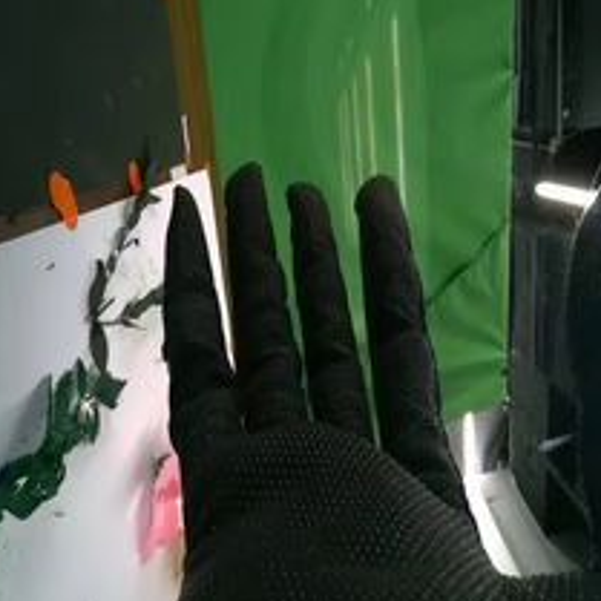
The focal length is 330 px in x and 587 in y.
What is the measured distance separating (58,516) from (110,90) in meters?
0.179

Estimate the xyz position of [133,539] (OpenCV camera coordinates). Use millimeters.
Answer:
(-123, 99, 244)

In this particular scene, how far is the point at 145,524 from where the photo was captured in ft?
0.846

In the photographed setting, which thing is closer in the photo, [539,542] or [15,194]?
[15,194]

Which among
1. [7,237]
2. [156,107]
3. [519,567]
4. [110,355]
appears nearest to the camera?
[7,237]

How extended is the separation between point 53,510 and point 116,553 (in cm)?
5.7

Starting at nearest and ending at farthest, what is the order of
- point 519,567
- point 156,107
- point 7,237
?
point 7,237
point 156,107
point 519,567

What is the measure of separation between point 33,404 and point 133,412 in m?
0.084

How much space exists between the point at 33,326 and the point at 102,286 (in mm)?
56

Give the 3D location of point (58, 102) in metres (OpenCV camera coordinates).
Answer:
(-0.152, -0.070, 0.207)

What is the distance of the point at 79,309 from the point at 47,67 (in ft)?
0.277

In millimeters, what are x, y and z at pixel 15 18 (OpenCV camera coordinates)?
(-157, -88, 182)

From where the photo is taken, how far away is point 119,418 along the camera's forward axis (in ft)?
0.786

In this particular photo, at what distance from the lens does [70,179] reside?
0.211 m

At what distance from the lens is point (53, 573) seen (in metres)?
0.178

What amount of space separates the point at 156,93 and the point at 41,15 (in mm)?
139

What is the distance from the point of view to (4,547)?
0.156 m

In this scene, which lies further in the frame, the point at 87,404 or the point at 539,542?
the point at 539,542

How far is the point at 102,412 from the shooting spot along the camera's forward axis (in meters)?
0.223

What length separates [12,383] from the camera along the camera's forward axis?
0.538 feet

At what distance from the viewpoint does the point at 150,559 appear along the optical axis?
10.31 inches

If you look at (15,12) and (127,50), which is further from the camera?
(127,50)

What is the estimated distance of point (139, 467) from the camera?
257 millimetres
